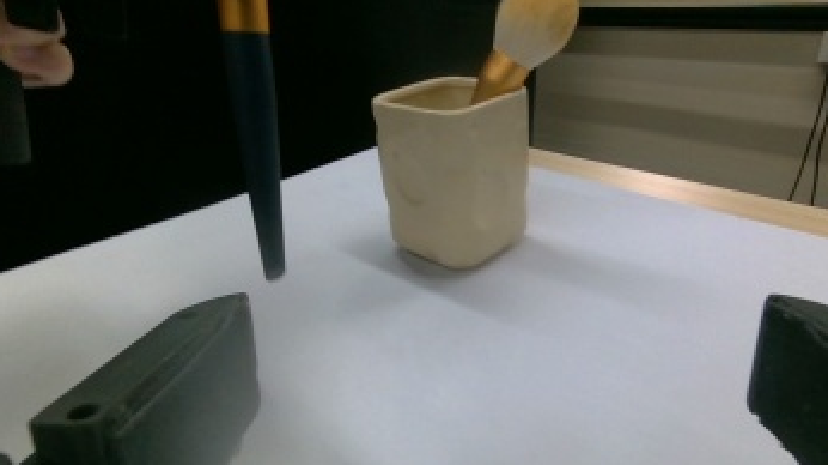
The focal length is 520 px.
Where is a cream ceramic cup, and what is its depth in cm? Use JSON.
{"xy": [451, 142], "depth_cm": 30.0}
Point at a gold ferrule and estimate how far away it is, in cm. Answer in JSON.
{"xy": [242, 15], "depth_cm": 17.0}
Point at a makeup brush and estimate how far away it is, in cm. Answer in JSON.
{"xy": [537, 17], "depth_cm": 29.6}
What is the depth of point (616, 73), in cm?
148.5
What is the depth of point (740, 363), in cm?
25.8
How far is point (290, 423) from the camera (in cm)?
24.7
